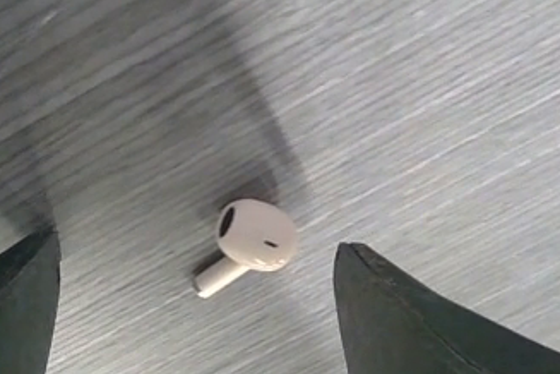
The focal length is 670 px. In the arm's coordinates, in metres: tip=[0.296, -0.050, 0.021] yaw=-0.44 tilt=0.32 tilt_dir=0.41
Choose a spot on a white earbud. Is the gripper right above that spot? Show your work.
White earbud: at (256, 234)
Where the gripper would land: (185, 227)
Error right in the picture ≈ 0.014 m
Error up in the picture ≈ 0.004 m
Picture right, in the arm's axes = (cos(yaw), sin(yaw)) = (cos(-0.44), sin(-0.44)) = (0.905, -0.426)
Picture up, in the arm's axes = (-sin(yaw), cos(yaw)) = (0.426, 0.905)
Move = error right · picture right + error up · picture up = 0.014 · (0.905, -0.426) + 0.004 · (0.426, 0.905) = (0.014, -0.002) m
New position = tip + move = (0.296, -0.050) + (0.014, -0.002) = (0.310, -0.052) m
Distance to move = √(0.014² + (-0.002)²) = 0.014 m
Lined up (within 0.02 m)? 0.014 < 0.02, so yes
